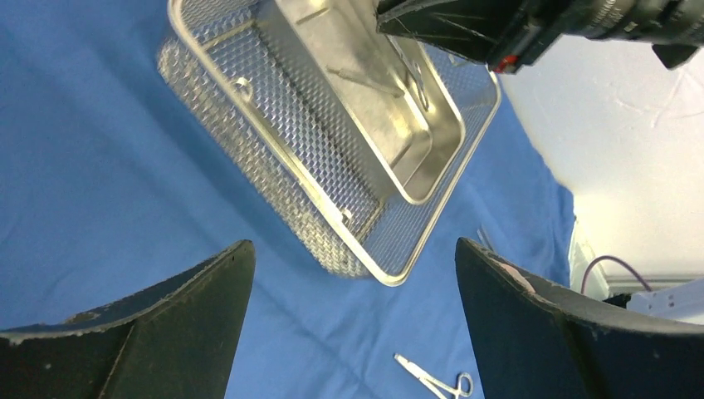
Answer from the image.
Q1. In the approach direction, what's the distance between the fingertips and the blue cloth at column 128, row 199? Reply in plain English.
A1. Around 2.6 inches to go.

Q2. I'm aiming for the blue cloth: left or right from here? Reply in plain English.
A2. That's left.

